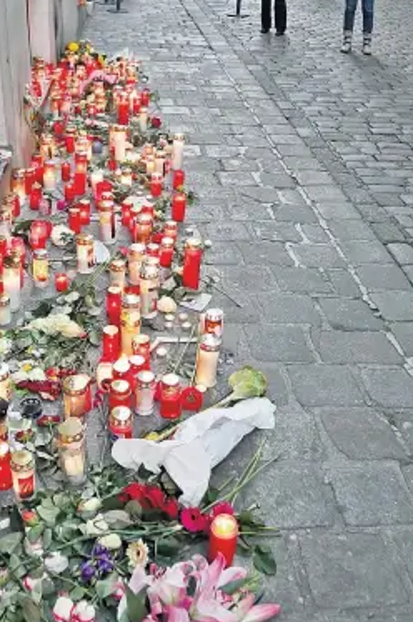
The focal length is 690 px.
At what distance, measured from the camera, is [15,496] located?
2.65 metres

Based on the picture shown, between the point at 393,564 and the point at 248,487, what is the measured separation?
1.91ft

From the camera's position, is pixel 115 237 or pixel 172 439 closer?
pixel 172 439

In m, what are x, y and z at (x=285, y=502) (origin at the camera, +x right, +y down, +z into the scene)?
(0.30, 0.73, 2.78)

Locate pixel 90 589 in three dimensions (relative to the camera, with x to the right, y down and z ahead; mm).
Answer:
(-380, 897, 2329)

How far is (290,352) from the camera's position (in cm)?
365

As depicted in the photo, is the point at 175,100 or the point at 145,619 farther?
the point at 175,100

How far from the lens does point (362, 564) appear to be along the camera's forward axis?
2548mm

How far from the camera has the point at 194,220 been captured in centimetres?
505

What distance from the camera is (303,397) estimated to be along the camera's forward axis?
10.9ft

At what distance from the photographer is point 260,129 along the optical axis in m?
7.08

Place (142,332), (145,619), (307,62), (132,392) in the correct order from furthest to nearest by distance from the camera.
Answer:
(307,62), (142,332), (132,392), (145,619)

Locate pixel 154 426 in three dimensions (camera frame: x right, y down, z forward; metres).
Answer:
(-0.23, 0.50, 3.08)

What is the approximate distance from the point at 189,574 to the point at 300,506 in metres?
0.63

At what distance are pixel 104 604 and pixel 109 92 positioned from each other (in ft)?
21.2

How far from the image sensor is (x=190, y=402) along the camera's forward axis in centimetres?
314

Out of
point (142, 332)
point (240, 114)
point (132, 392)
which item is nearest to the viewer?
point (132, 392)

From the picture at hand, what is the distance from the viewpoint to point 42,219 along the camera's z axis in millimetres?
4935

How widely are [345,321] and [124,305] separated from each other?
129 cm

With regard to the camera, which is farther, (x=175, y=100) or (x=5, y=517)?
(x=175, y=100)

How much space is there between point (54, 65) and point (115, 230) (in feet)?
14.2

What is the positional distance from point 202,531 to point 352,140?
5137mm

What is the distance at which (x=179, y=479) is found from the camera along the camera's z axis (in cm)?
266
